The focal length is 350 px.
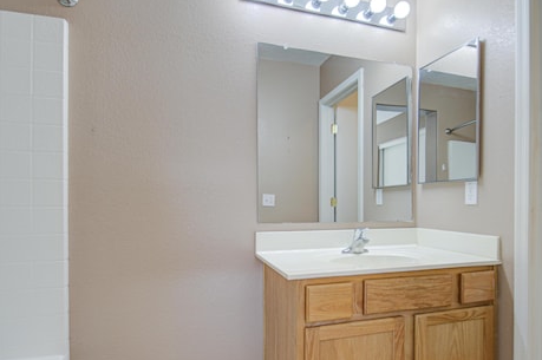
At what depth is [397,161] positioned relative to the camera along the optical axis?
1940mm

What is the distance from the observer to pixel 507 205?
1398 millimetres

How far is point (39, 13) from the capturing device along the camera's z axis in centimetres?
155

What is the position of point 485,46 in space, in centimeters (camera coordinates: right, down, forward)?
(99, -61, 155)

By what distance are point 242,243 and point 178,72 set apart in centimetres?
86

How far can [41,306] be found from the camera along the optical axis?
146 cm

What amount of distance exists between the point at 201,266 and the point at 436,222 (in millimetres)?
1257

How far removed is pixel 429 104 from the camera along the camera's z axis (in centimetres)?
186

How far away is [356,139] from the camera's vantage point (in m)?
1.89

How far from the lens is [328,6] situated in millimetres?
1870

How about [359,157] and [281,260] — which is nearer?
[281,260]

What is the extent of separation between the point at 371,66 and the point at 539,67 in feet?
2.66

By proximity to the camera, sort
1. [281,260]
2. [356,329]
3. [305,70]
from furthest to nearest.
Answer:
[305,70] > [281,260] > [356,329]

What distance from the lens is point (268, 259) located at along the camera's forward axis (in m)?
1.57

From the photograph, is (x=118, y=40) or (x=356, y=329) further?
(x=118, y=40)

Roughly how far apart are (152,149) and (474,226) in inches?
60.7

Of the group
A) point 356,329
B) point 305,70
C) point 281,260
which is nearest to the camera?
point 356,329

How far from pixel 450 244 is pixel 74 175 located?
70.6 inches

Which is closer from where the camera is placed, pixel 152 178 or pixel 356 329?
pixel 356 329

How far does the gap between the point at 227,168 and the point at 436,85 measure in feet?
3.91

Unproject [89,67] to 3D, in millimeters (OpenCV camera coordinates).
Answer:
(-773, -477, 1596)

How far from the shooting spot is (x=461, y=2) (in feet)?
5.58

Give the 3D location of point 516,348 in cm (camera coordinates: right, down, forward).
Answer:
(102, 70, 132)
